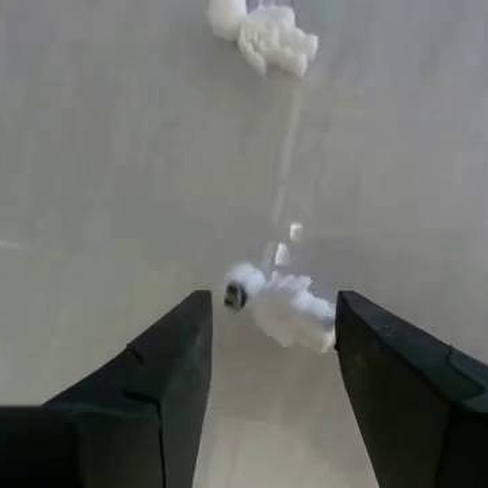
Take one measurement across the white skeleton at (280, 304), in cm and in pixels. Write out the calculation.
True span: about 1.8 cm
Edge pixels: (273, 338), (288, 274)
Span in pixels = sqrt((288 - 273)^2 + (338 - 274)^2) = 66 px
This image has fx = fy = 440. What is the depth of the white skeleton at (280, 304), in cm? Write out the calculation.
Depth = focal length * true span / span in pixels = 440 * 1.8 / 66 = 12.0 cm
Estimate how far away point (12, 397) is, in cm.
14.1
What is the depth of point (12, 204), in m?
0.147
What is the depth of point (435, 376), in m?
0.066
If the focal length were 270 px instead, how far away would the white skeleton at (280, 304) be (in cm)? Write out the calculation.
Depth = focal length * true span / span in pixels = 270 * 1.8 / 66 = 7.4 cm
